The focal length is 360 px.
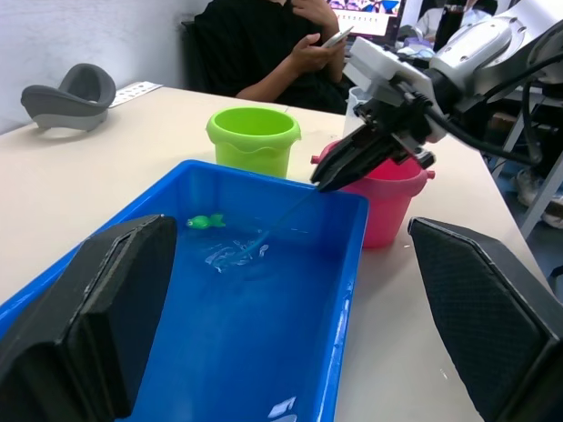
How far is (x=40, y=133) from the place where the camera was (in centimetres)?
56.8

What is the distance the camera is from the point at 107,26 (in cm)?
71.8

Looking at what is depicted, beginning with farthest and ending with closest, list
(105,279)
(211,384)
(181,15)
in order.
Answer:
(181,15) → (211,384) → (105,279)

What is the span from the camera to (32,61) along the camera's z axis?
581mm

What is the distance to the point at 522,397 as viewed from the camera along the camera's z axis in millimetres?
61

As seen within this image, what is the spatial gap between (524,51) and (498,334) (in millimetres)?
282

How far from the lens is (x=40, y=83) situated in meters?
0.603

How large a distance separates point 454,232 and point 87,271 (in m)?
0.077

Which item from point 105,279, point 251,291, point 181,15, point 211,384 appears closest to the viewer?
point 105,279

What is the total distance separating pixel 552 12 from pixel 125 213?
35.7cm

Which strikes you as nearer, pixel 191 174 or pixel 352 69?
pixel 352 69

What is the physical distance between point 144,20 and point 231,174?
0.680 m

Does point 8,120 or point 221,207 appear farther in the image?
point 8,120

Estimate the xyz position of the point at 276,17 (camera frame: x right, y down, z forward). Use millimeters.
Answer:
(-12, -520, 946)

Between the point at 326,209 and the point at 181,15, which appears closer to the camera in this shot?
the point at 326,209

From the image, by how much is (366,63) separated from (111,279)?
239 millimetres

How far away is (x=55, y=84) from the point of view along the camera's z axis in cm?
62.9

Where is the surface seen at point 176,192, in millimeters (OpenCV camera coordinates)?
(-99, -18, 337)

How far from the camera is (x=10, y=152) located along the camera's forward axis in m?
0.508

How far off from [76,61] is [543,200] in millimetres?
1480

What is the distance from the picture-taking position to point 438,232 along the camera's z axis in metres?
0.086

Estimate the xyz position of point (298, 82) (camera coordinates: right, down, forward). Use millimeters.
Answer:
(48, -357, 981)

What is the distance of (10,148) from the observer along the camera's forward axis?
518mm
